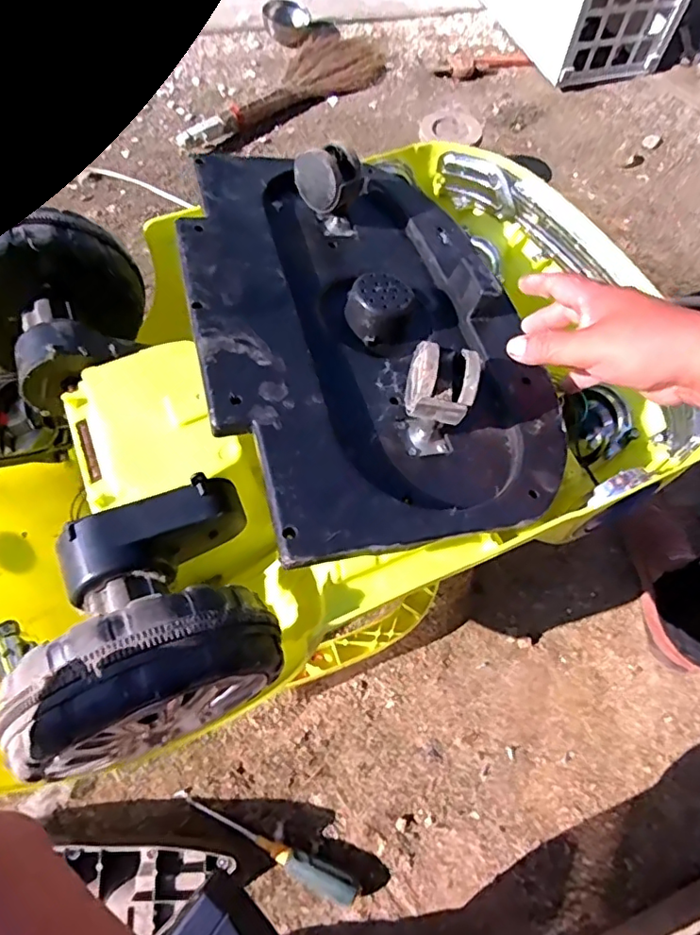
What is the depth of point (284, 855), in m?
0.649
